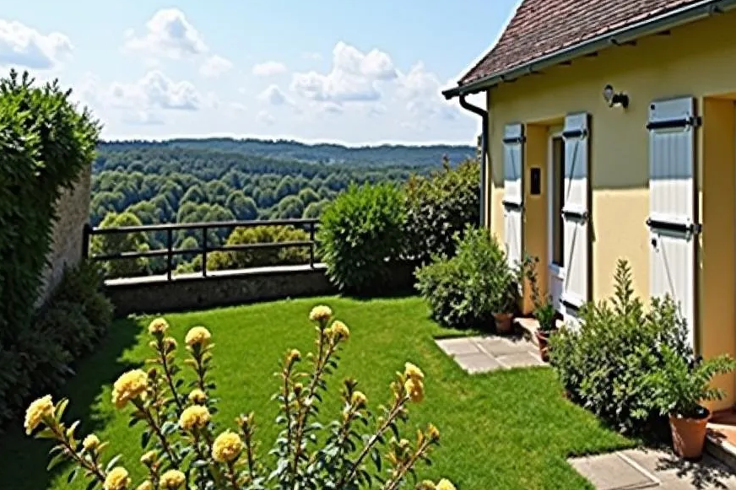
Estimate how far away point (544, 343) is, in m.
5.99
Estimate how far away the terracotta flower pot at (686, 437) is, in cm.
387.3
